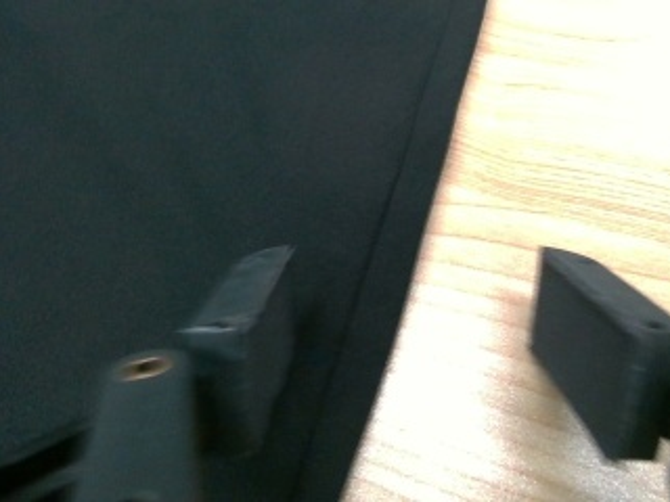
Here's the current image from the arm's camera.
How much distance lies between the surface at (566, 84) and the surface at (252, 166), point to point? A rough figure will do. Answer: The segment joining the surface at (566, 84) and the surface at (252, 166) has a length of 11 cm.
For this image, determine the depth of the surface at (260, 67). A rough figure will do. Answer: The distance from the camera to the surface at (260, 67) is 17 cm.
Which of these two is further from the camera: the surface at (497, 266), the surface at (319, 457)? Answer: Ranking the surface at (497, 266) and the surface at (319, 457) by depth, the farther comes out as the surface at (497, 266).
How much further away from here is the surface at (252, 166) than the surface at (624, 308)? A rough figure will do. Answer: The extra depth of the surface at (252, 166) over the surface at (624, 308) is 7 cm.
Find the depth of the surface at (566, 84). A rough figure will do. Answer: From where the picture was taken, the surface at (566, 84) is about 15 cm away.
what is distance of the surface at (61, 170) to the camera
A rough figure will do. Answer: The depth of the surface at (61, 170) is 14 cm.
